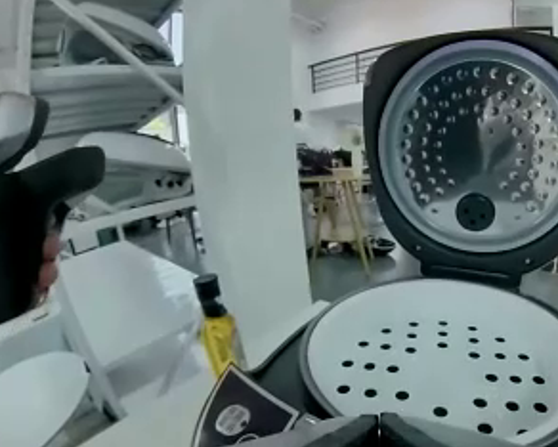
Q1. How far from the spot at pixel (524, 128) is the plate at (450, 352) (centimetres)? Leave out the unit.
A1. 25

Q2. Checking: how far is the spot at pixel (203, 111) from the raised lid at (486, 153) (centimetres)? Leave out the unit.
A2. 75

Q3. What's the range from the camera to the spot at pixel (450, 104) (centimetres)? Leave out the unit.
A3. 27

Q4. How far does the spot at pixel (488, 190) sit from the spot at pixel (230, 63) (centimetres)? Leave out the unit.
A4. 74

Q5. Does the raised lid at (486, 153) fall at a range of less than 20 cm from the camera? Yes or no?
A5. No

Q6. Is the spot at pixel (203, 111) at a shallower depth than the plate at (450, 352)? Yes or no?
A6. No

